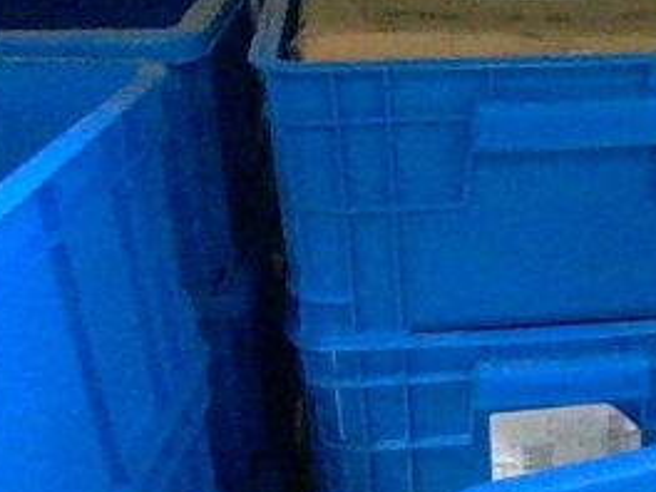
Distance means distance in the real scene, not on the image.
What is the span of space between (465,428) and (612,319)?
0.361 feet

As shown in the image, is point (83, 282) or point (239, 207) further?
point (239, 207)

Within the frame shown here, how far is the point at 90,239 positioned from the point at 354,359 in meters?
0.188

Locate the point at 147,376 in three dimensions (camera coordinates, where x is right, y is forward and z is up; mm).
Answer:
(-85, 500, -63)

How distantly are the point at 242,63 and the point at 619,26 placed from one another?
0.744 feet

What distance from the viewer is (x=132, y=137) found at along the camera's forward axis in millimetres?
480

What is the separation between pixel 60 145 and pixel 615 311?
318mm

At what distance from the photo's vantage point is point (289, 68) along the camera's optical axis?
20.34 inches

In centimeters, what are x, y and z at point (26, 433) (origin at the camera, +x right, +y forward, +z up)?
(-10.8, 38.1, -6.9)

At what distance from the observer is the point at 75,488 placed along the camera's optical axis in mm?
421

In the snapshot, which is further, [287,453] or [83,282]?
[287,453]

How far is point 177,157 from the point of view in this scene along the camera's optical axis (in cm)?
56.4

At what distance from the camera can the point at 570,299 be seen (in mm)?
572

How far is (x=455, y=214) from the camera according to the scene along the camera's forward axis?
55.1 centimetres

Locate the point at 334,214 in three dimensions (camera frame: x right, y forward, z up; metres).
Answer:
(0.004, 0.552, 0.016)

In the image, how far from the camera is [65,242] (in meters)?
0.416

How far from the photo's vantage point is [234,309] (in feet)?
2.076

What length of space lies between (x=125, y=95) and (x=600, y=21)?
11.25 inches

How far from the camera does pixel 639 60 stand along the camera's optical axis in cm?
51.2

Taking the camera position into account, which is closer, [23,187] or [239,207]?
[23,187]
